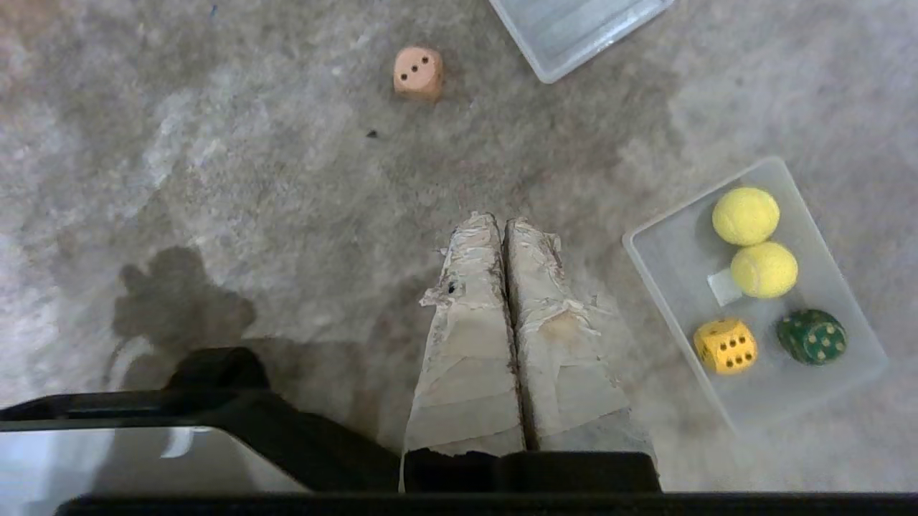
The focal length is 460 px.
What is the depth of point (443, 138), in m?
0.573
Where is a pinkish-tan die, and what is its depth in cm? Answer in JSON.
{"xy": [417, 71], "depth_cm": 51.9}
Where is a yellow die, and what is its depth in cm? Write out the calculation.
Location: (724, 346)
Endpoints: (699, 356), (753, 336)
Span in pixels = √((753 - 699)² + (356 - 336)²) = 58 px
True span ≈ 6.3 cm
Depth = focal length · true span / span in pixels = 460 · 6.3 / 58 = 50.0 cm
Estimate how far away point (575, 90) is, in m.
0.557
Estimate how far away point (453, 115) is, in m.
0.570
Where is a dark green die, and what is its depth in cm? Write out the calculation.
Location: (810, 337)
Endpoints: (789, 353), (835, 318)
Span in pixels = √((835 - 789)² + (353 - 318)²) = 58 px
True span ≈ 6.1 cm
Depth = focal length · true span / span in pixels = 460 · 6.1 / 58 = 48.4 cm
